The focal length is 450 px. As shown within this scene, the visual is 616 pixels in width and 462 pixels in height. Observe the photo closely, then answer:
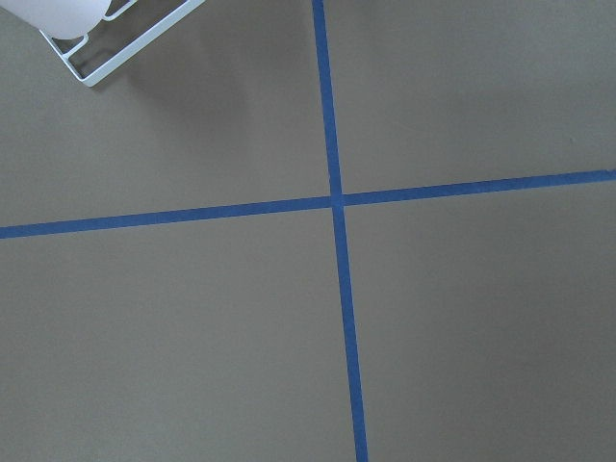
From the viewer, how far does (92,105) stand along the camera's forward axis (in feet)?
1.264

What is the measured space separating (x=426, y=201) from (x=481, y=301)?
96 mm

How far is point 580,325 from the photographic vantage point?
37.6 cm

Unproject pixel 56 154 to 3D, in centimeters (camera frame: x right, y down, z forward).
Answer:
(-21.7, -6.8, 38.5)

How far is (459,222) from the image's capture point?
1.245 ft

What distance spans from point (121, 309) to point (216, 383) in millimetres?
102

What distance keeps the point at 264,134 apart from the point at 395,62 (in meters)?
0.128

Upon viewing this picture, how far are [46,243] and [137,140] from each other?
0.385 ft

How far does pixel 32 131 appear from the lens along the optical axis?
1.265 ft

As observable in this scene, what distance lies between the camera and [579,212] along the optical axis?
0.378 metres

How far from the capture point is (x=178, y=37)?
15.18 inches

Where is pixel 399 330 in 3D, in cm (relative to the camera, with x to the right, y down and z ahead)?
(7.7, 8.2, 37.8)

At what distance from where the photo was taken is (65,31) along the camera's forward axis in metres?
0.297

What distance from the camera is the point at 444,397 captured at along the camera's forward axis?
0.376m

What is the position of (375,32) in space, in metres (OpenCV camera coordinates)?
(0.058, -0.173, 0.384)

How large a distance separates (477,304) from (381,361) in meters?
0.094

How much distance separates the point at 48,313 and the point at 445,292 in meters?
0.338

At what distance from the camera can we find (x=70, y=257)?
0.383 meters
